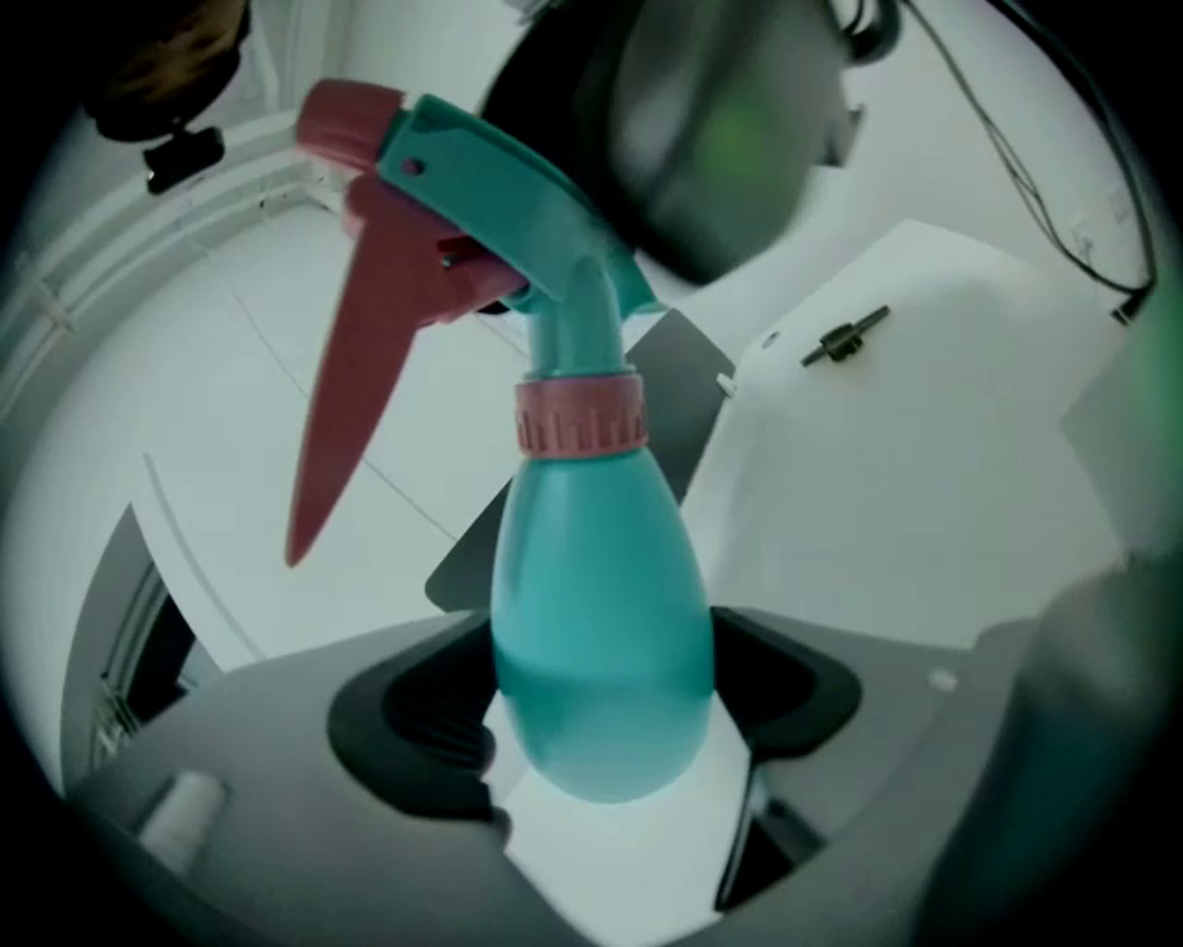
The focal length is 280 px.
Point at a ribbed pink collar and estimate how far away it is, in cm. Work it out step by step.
Pixel: (579, 415)
Edges: (576, 376), (583, 457)
Size in pixels = √((583 - 576)² + (457 - 376)²) = 81 px
Actual size ≈ 2.3 cm
Depth = focal length × actual size / size in pixels = 280 × 2.3 / 81 = 8.0 cm
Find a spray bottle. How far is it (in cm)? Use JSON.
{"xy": [603, 590], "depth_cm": 7.7}
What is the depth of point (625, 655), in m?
0.074
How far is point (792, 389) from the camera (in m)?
0.398
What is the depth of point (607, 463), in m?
0.083
